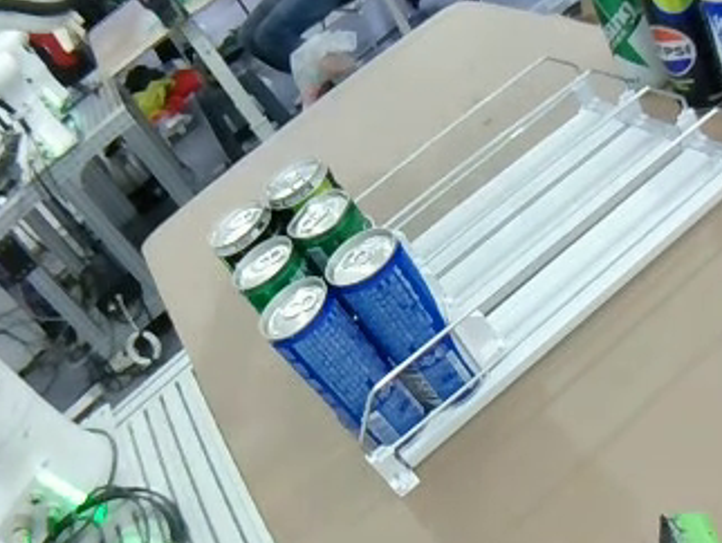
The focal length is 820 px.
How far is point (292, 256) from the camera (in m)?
0.561
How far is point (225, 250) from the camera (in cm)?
60.3
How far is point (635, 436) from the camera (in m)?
0.501
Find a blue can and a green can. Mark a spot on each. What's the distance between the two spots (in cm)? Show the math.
Blue can: at (373, 272), depth ≈ 49.2 cm
Green can: at (328, 216), depth ≈ 56.6 cm
Offset across the image ≈ 6.1 cm
Depth offset = 56.6 - 49.2 = 7.4 cm
Straight-line distance = √(offset across the image² + depth offset²) = √(6.1² + 7.4²) = 9.6 cm
